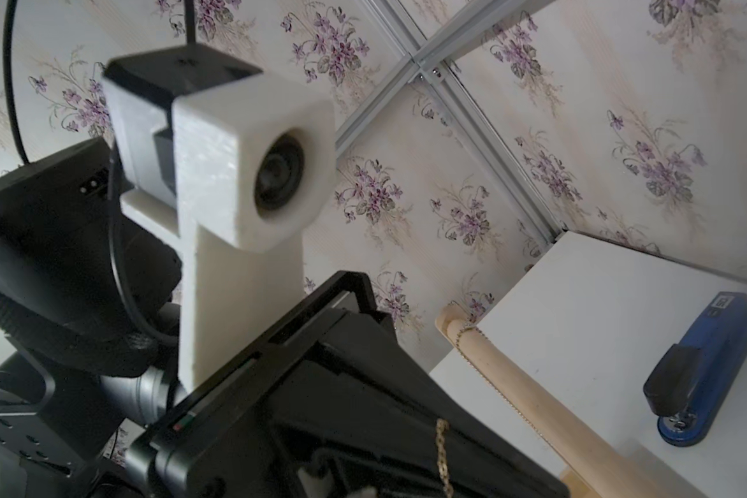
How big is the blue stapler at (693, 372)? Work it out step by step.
Physical size ≈ 15.1 cm
Edge pixels: (661, 436), (734, 292)
Apparent size = √((734 - 661)² + (436 - 292)²) = 161 px
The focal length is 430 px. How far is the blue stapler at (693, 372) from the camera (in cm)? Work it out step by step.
Distance from the camera = focal length × physical size / apparent size = 430 × 15.1 / 161 = 40.3 cm
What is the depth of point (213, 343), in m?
0.130
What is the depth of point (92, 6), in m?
0.638
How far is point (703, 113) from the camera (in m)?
0.389
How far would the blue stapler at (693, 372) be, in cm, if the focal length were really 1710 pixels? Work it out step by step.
Distance from the camera = focal length × physical size / apparent size = 1710 × 15.1 / 161 = 160.4 cm
